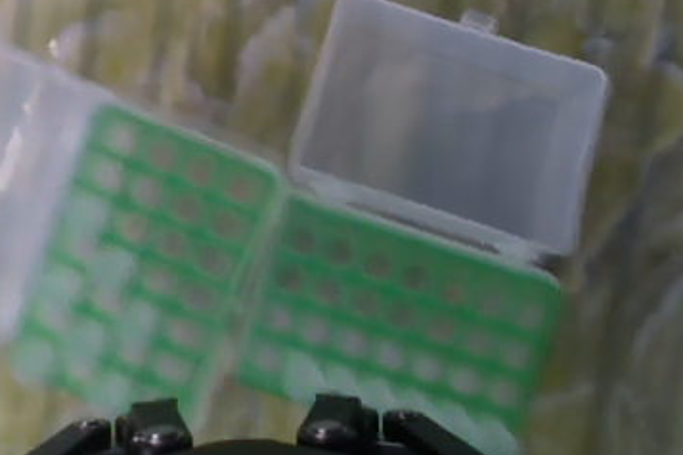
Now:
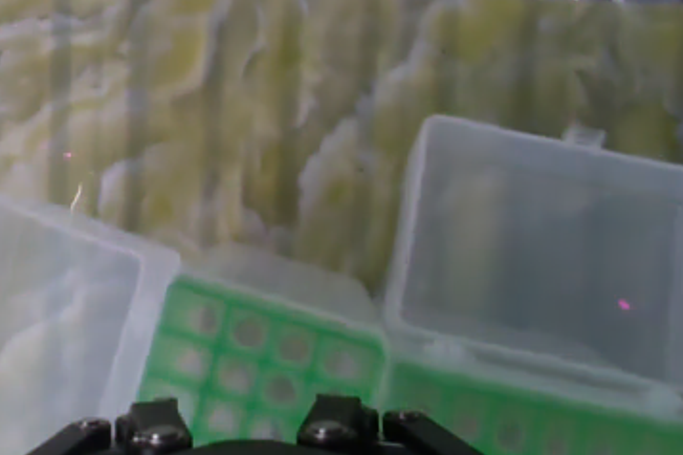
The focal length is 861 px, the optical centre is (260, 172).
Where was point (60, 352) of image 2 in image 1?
[10, 191]
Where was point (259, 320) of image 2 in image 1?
[171, 144]
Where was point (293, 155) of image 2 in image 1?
[236, 35]
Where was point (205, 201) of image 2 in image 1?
[153, 68]
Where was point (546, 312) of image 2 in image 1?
[448, 198]
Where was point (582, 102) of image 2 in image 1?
[502, 10]
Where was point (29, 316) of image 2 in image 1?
out of view
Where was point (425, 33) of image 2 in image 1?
out of view
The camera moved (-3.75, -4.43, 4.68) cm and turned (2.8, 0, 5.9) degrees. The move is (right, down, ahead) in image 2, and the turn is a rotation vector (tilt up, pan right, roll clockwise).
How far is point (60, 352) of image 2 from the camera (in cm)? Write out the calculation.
In image 1: (10, 191)
Lens distortion: small
Corrected for the turn = (10, 191) rotated by (-2.8, 0, -5.9) degrees = (15, 259)
Shift in y = 259 - 352 = -93 px
Pixels from centre = 259 - 172 = 87 px
Depth = (focal length * move down - pixels from centre * move ahead) / shift = (861 * (-4.43) - 87 * 4.68) / (-93) = (-3814.23 - 407.16) / (-93) = -4221.39 / (-93) = 45.4 cm
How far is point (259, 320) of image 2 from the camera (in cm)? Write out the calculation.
In image 1: (171, 144)
Lens distortion: small
Corrected for the turn = (171, 144) rotated by (-2.8, 0, -5.9) degrees = (171, 195)
Shift in y = 195 - 320 = -125 px
Pixels from centre = 195 - 172 = 23 px
Depth = (focal length * move down - pixels from centre * move ahead) / shift = (861 * (-4.43) - 23 * 4.68) / (-125) = (-3814.23 - 107.64) / (-125) = -3921.87 / (-125) = 31.4 cm
